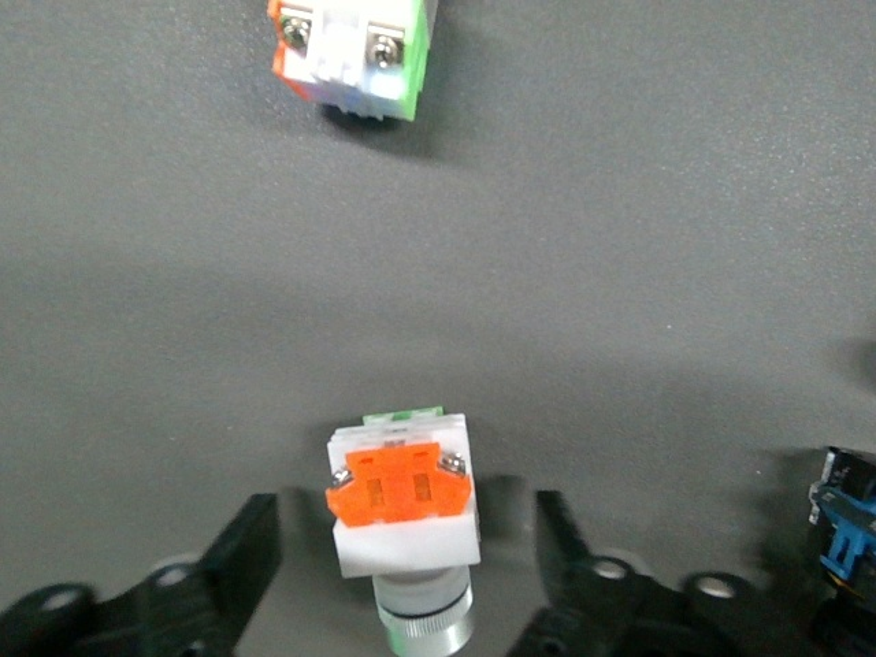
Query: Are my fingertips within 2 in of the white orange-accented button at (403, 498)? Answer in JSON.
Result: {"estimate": true}
